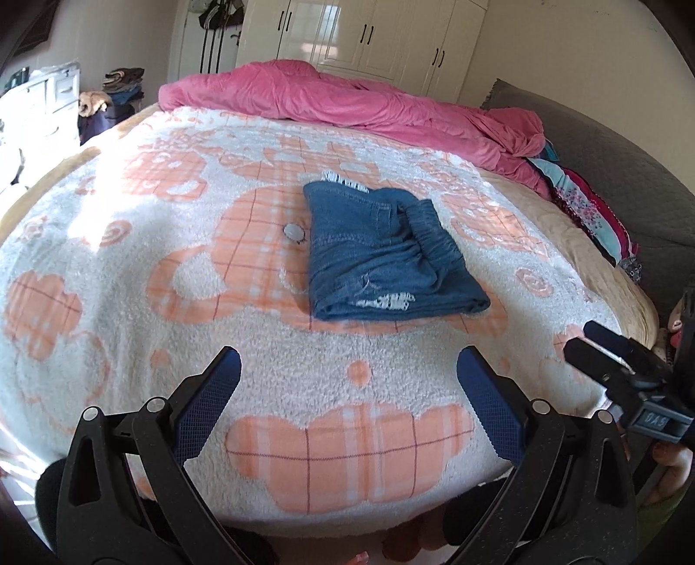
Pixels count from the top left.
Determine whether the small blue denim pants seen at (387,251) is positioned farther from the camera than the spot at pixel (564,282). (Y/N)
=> N
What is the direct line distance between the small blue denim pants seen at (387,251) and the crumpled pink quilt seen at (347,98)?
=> 0.756 meters
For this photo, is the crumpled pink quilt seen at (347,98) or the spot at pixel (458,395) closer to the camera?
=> The spot at pixel (458,395)
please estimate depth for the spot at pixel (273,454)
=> 0.138 meters
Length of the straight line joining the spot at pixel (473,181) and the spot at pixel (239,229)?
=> 0.626 meters
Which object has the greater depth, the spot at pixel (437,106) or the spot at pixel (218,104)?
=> The spot at pixel (437,106)
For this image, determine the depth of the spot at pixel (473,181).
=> 0.640 meters
